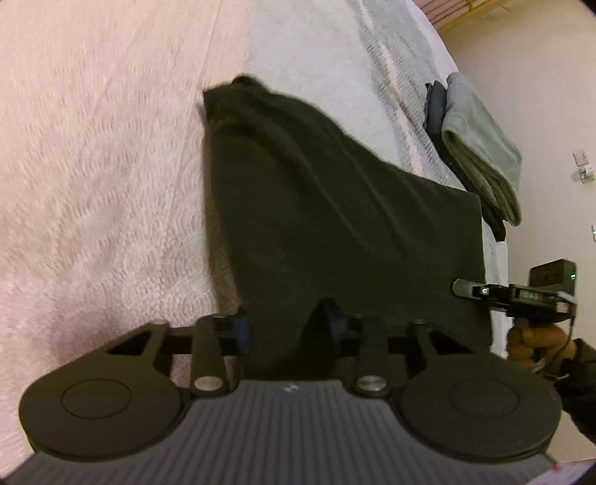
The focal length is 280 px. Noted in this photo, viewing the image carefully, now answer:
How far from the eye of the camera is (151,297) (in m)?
0.13

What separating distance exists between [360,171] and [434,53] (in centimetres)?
85.5

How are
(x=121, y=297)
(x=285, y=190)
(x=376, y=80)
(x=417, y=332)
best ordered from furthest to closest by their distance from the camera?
(x=376, y=80)
(x=285, y=190)
(x=121, y=297)
(x=417, y=332)

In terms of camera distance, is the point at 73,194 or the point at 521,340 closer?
the point at 73,194

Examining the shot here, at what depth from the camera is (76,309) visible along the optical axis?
0.10 m

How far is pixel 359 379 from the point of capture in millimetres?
66

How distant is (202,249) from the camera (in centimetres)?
15.3

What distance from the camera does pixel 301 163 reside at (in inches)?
6.86

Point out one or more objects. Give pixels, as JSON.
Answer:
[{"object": "pink quilt", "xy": [93, 149]}]

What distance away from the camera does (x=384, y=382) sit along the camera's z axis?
2.48 inches

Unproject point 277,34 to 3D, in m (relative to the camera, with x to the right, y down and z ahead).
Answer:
(-0.024, -0.241, 0.242)

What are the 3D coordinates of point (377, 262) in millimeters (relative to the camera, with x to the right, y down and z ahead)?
(58, 9, 198)

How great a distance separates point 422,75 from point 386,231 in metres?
0.55

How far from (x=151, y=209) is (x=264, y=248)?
6.9cm

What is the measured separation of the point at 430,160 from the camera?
38.8 cm

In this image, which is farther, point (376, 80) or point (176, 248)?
point (376, 80)

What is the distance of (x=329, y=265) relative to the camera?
0.18 meters

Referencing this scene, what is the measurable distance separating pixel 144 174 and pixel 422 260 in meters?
0.21
